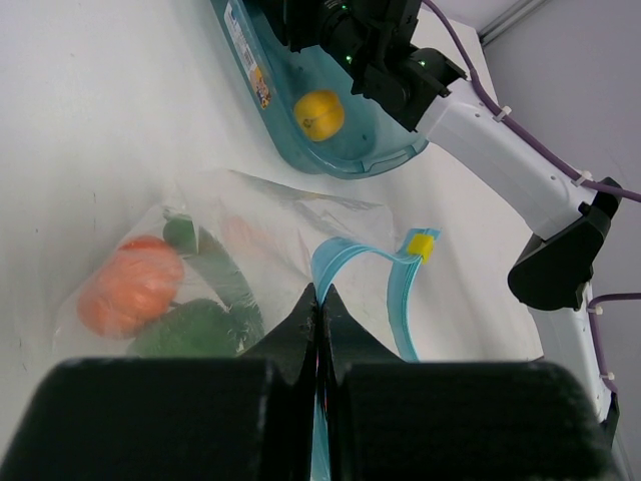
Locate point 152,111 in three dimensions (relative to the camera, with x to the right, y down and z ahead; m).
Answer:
(-0.185, -0.137, 0.424)

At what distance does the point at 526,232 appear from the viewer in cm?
77.6

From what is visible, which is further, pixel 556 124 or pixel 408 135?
pixel 556 124

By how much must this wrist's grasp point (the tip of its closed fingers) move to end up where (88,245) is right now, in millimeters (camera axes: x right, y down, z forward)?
(-218, -10, 214)

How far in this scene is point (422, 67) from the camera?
390mm

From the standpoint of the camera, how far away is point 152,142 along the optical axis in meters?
0.42

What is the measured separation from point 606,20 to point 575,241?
61.8cm

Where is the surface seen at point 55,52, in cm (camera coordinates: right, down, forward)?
(-26.4, -18.2, 38.4)

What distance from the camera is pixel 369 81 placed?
41.6cm

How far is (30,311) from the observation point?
328mm

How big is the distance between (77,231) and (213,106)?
208 mm

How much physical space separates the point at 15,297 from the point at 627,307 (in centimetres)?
94.7

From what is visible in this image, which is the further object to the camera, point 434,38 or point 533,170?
point 434,38

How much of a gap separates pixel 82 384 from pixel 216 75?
1.650 ft

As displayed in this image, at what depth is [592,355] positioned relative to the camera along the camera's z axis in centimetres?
44.5

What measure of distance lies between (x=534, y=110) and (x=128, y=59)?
0.80 m

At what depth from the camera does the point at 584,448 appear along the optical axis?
0.097ft

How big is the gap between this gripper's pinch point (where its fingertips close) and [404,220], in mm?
464

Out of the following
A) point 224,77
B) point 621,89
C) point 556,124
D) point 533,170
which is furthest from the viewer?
point 556,124

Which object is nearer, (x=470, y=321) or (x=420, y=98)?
(x=420, y=98)

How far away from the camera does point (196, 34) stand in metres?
0.47

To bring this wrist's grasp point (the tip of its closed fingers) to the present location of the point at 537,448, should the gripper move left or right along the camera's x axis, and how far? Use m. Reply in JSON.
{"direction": "right", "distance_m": 0.019}

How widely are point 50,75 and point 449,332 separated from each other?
0.59 meters

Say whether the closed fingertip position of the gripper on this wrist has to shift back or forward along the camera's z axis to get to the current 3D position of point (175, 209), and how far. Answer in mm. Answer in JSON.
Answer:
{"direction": "forward", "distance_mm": 231}

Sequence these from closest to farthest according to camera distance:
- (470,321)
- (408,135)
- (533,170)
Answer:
(533,170)
(408,135)
(470,321)

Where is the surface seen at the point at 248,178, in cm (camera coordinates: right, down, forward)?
(-8.6, -6.8, 45.4)

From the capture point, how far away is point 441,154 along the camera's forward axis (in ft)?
2.24
